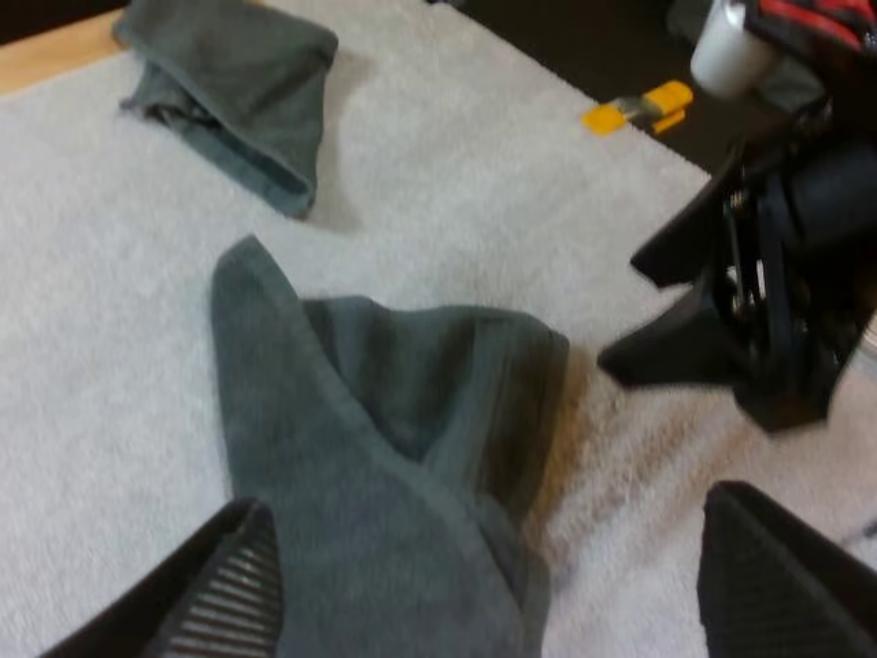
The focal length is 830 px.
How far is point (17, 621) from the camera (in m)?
0.375
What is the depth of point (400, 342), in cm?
49.6
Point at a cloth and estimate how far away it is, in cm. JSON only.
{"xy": [236, 71], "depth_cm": 61.0}
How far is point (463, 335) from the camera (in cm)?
50.2
